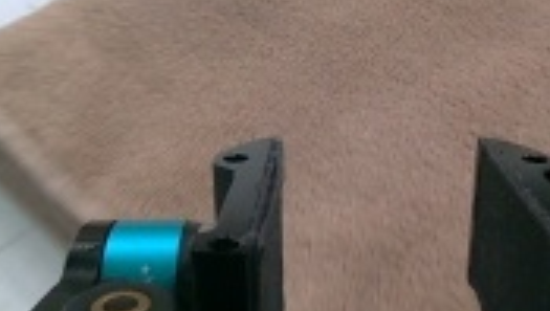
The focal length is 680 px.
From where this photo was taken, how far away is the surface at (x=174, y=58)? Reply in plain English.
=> Estimated at 236 mm.
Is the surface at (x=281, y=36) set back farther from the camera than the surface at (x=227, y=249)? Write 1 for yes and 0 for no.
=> 1
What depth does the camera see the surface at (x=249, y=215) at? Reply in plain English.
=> The surface at (x=249, y=215) sits about 84 mm away.
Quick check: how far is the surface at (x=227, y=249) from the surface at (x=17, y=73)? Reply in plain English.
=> Looks like 166 mm.
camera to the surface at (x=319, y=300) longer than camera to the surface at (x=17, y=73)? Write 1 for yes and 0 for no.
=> 0
